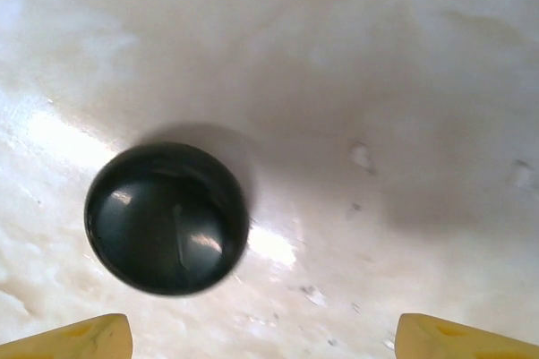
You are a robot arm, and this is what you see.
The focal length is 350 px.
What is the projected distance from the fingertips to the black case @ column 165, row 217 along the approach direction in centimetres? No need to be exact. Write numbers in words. two centimetres
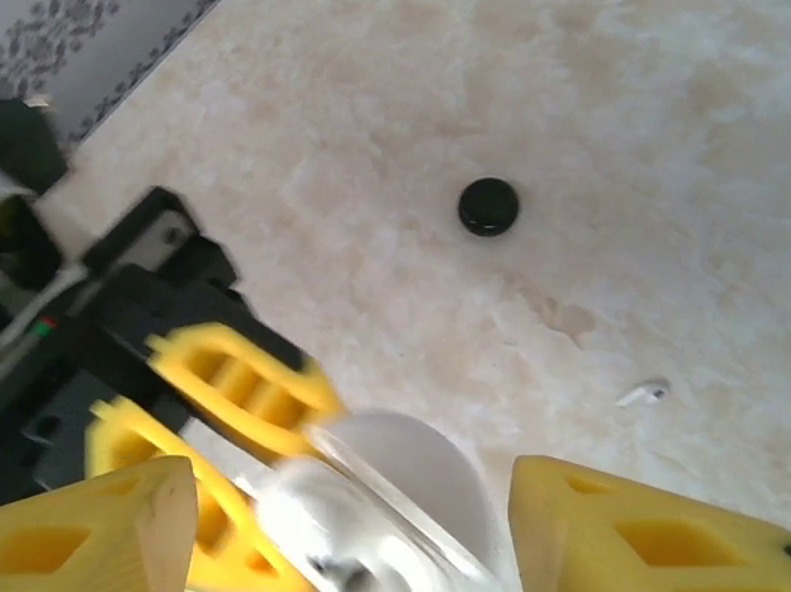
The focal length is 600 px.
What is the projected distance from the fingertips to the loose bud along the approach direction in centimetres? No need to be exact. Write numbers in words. twenty-five centimetres
